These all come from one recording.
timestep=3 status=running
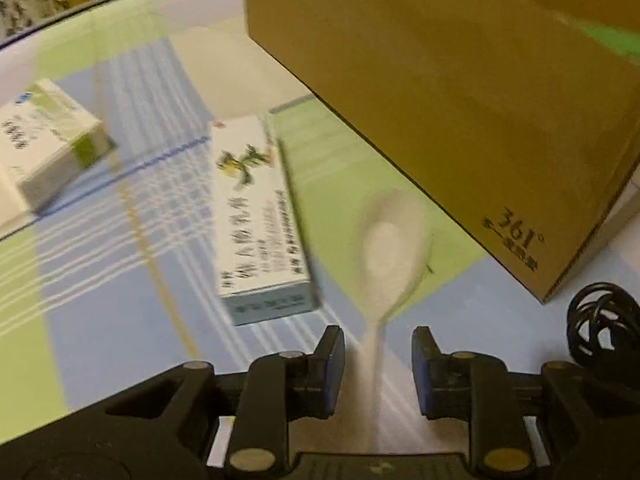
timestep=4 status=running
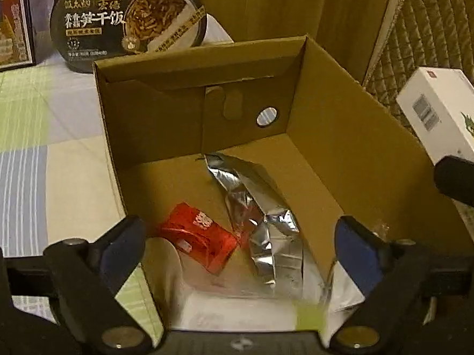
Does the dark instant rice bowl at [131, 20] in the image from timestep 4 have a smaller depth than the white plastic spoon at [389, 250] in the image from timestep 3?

No

